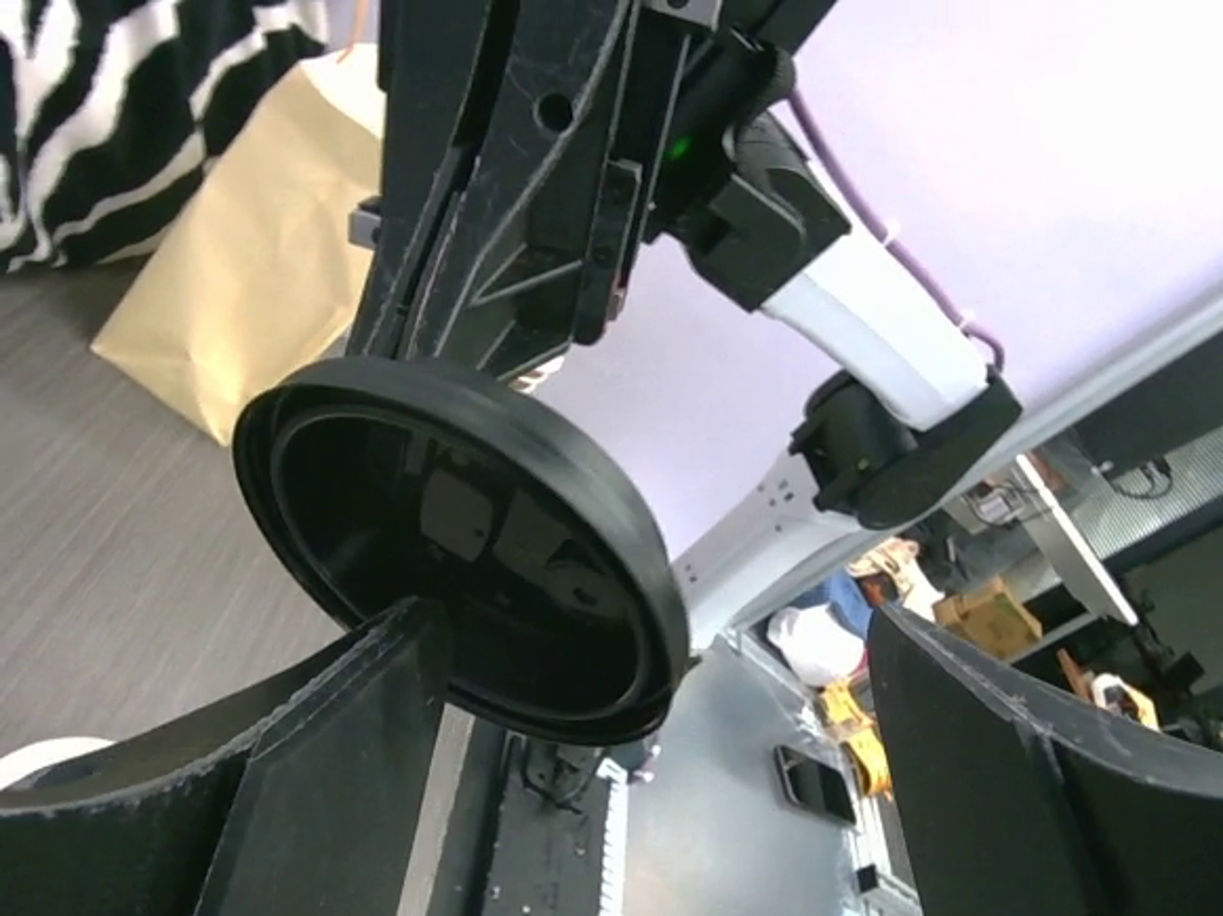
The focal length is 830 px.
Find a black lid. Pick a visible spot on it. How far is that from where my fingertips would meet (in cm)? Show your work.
Where the fingertips would meet: at (657, 611), depth ≈ 14.9 cm
Black lid: at (394, 479), depth ≈ 15.4 cm
Forward = object depth - fingertip depth = 15.4 - 14.9 = 0.5 cm
Right of the fingertips ≈ -4.9 cm
Down from the fingertips ≈ -2.4 cm
Total distance = sqrt(forward^2 + right^2 + down^2) = sqrt(0.5^2 + (-4.9)^2 + (-2.4)^2) = 5.5 cm
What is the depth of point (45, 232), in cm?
53.3
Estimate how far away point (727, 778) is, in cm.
88.5
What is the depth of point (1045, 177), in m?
0.77
